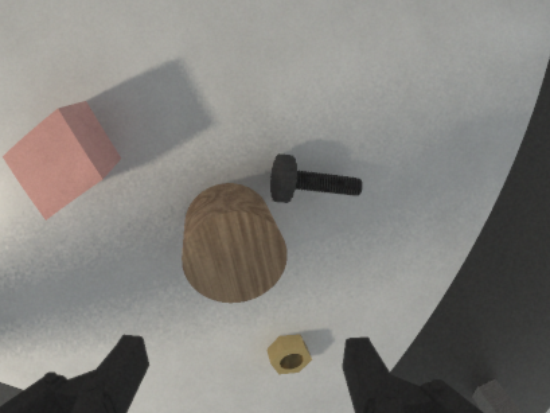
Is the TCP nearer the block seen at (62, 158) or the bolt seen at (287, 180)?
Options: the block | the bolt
the bolt
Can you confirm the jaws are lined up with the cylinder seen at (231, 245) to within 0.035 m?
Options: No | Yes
Yes
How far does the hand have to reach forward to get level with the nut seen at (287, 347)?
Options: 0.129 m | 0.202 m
0.129 m
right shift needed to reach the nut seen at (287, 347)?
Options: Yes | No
Yes
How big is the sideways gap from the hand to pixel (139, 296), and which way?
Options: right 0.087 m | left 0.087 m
left 0.087 m
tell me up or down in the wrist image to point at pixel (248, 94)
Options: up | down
up
